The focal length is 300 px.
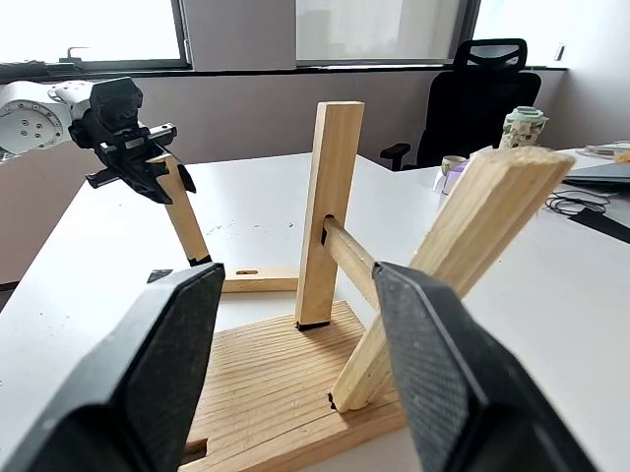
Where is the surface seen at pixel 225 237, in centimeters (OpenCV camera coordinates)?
(-14.1, -2.8, 51.8)

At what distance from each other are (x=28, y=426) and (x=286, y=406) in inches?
8.73

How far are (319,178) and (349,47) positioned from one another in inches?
63.19

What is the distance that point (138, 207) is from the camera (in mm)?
625

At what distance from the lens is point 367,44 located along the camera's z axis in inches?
60.50

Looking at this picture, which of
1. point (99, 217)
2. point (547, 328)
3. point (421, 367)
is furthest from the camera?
point (99, 217)

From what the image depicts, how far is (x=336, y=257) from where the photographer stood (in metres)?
0.253

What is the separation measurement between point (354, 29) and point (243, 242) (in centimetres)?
150.3

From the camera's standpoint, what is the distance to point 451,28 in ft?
5.433

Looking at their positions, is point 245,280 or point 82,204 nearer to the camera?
point 245,280

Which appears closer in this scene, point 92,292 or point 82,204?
point 92,292

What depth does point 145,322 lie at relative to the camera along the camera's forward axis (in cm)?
6.7

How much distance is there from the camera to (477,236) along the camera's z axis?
134 mm

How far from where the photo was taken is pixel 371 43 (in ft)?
5.069

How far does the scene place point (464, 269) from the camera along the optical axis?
14.7cm

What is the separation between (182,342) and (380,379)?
0.577 ft

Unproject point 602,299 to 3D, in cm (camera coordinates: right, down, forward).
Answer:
(37.9, 5.9, 38.1)

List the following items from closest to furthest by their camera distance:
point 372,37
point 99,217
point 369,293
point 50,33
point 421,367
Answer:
1. point 421,367
2. point 369,293
3. point 99,217
4. point 50,33
5. point 372,37

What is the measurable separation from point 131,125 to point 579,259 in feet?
2.069

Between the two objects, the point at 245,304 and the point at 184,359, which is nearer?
the point at 184,359

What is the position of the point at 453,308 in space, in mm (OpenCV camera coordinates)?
(34, 13, 70)

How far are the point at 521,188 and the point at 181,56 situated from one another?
1529 mm

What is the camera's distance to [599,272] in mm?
429
